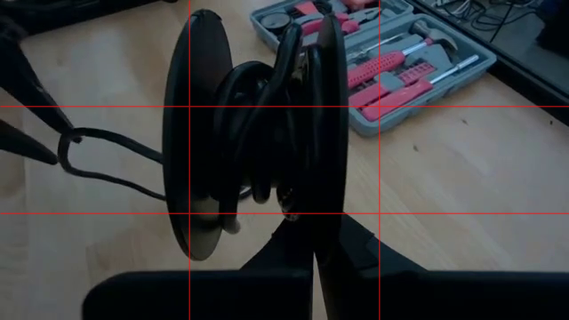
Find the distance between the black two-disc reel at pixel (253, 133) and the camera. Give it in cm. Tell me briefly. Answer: Around 9.0 cm.
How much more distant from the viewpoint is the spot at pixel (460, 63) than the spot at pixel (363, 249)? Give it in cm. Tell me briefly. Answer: Approximately 26.5 cm.
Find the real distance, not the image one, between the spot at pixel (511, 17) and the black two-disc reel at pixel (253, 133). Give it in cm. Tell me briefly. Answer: Looks like 244.7 cm.
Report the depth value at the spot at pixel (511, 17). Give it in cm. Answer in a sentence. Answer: The depth is 183.5 cm.
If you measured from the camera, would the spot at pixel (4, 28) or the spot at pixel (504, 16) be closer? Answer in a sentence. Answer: That would be the spot at pixel (4, 28).
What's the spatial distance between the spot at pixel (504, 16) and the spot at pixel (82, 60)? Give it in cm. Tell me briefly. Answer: roughly 236.7 cm
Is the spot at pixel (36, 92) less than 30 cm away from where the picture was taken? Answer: yep
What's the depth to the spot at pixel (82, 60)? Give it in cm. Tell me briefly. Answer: 38.6 cm from the camera.
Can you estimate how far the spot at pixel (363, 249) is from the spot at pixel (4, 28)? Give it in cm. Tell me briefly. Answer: Looks like 24.0 cm.
